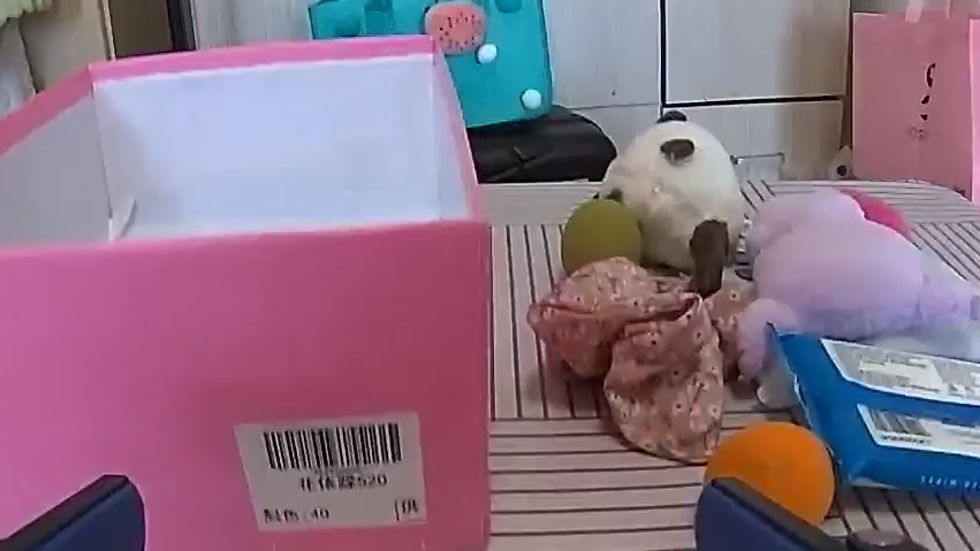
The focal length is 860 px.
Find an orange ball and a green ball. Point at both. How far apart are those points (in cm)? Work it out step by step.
Orange ball: at (782, 460), depth ~ 22.1 cm
Green ball: at (602, 232), depth ~ 38.2 cm
Difference in the image plane ~ 7.5 cm
Depth difference = 38.2 - 22.1 = 16.1 cm
Straight-line distance = sqrt(difference in the image plane**2 + depth difference**2) = sqrt(7.5**2 + 16.1**2) = 17.8 cm
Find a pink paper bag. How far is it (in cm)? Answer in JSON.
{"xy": [928, 86], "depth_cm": 91.0}
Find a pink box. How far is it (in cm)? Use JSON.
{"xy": [212, 278], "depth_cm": 19.7}
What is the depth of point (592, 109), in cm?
123.9
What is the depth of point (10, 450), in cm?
22.0
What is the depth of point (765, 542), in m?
0.101
